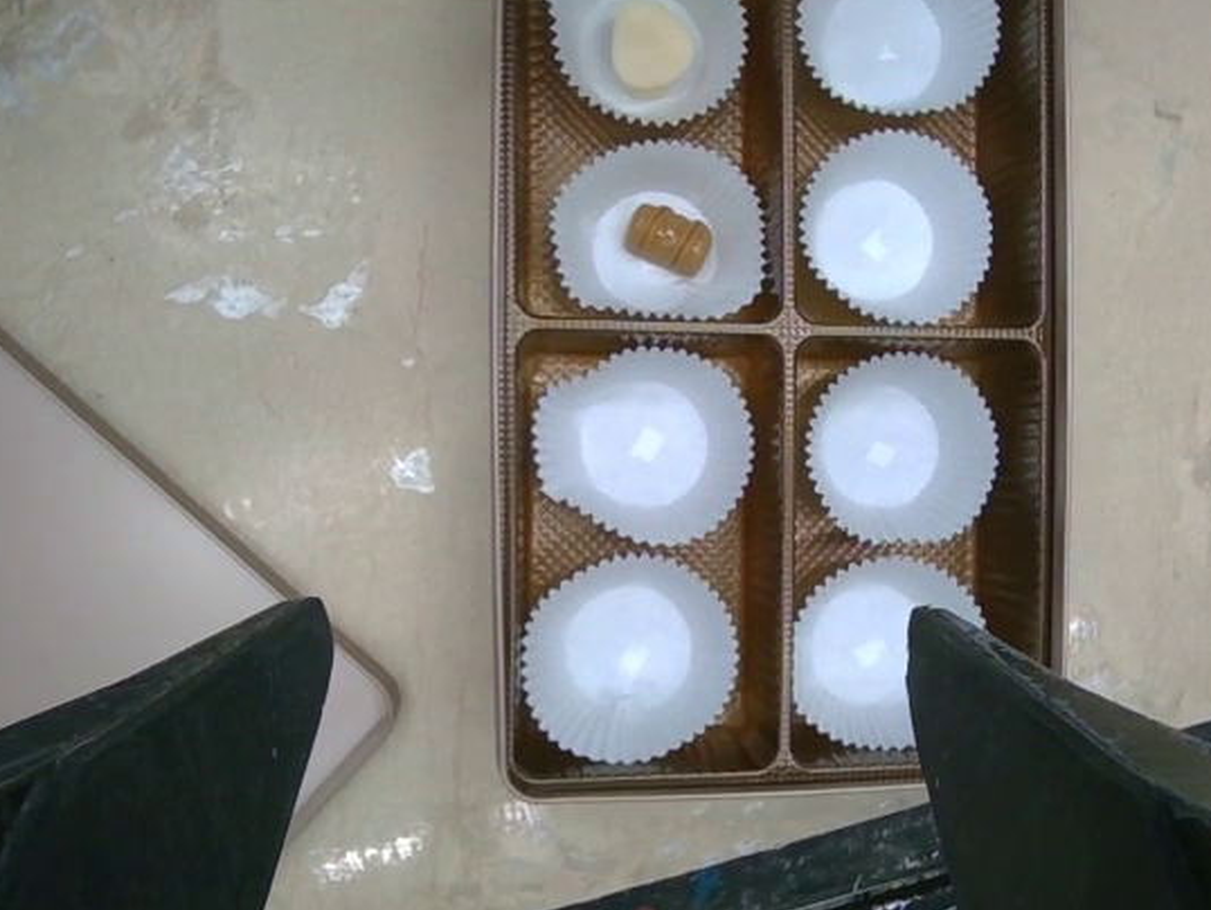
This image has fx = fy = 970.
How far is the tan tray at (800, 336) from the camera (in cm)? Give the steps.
True span ≈ 20.1 cm
Edge pixels: (494, 358), (1059, 358)
Apparent span = 1059 - 494 = 565 px
Depth = focal length × true span / apparent span = 970 × 20.1 / 565 = 34.5 cm
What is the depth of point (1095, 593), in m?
0.405
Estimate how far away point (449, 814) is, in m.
0.375
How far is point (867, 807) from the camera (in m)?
0.397
